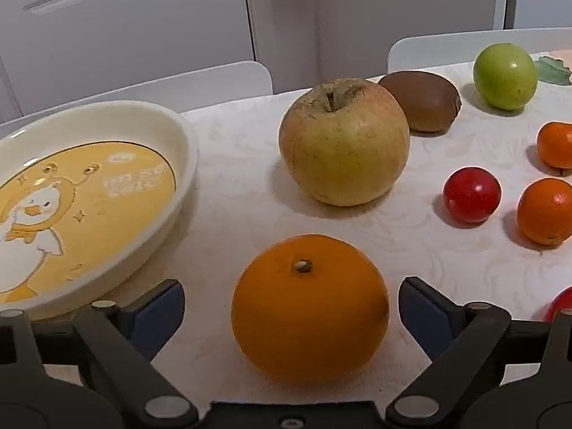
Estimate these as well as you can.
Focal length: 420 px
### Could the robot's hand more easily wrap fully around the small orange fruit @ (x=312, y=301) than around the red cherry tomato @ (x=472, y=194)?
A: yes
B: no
B

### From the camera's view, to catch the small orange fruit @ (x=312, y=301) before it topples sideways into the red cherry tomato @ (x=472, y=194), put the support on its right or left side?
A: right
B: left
A

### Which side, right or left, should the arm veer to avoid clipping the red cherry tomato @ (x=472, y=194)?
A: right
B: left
B

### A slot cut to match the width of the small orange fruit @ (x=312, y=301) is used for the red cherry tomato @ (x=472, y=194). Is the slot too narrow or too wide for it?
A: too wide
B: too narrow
A

